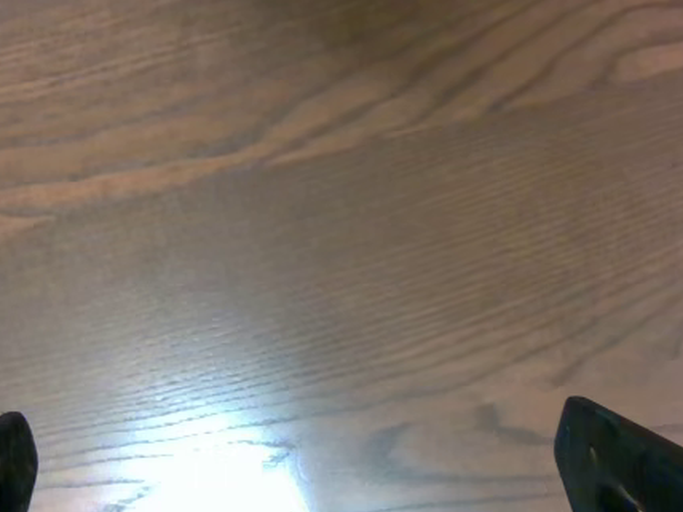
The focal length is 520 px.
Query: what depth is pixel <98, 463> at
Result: 319 millimetres.
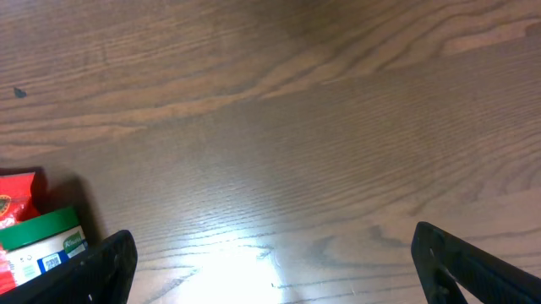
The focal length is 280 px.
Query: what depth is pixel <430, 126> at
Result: 327 millimetres.
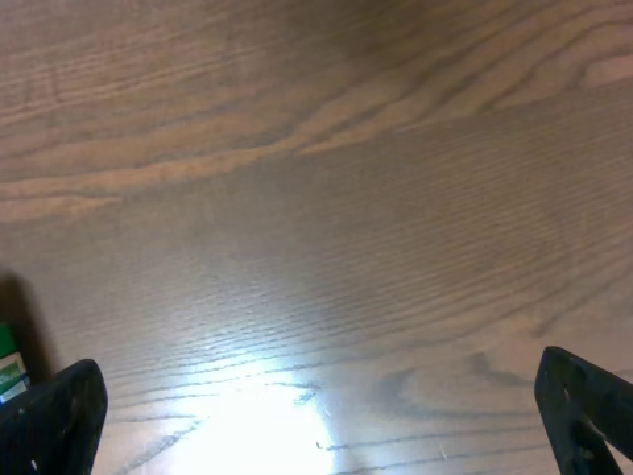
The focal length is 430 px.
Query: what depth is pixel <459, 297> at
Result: 332 millimetres.
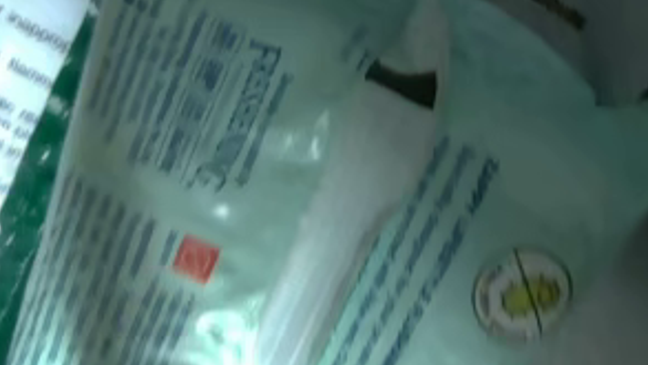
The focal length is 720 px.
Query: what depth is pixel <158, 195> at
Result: 99 millimetres.
